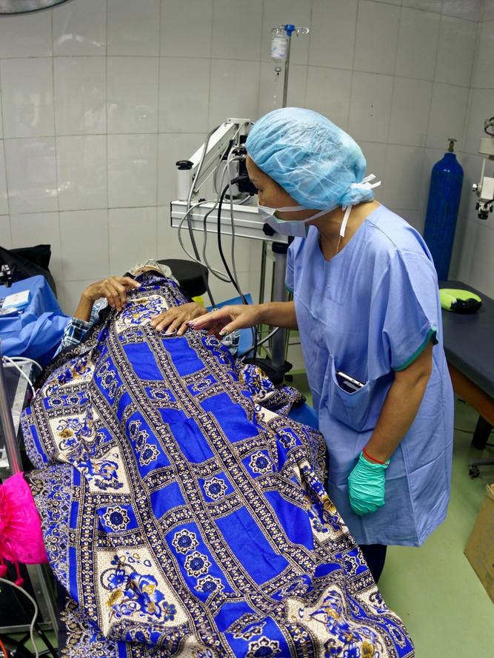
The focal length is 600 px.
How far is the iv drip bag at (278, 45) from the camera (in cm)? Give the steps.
Edges: (279, 34), (278, 60)
Actual size ≈ 11.2 cm
Size in the image = sqrt((279 - 278)^2 + (60 - 34)^2) = 26 px
Depth = focal length * actual size / size in the image = 600 * 11.2 / 26 = 258.5 cm
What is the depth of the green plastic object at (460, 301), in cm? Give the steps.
Edges: (439, 298), (481, 304)
Actual size ≈ 17.4 cm
Size in the image = sqrt((481 - 439)^2 + (304 - 298)^2) = 42 px
Depth = focal length * actual size / size in the image = 600 * 17.4 / 42 = 248.6 cm
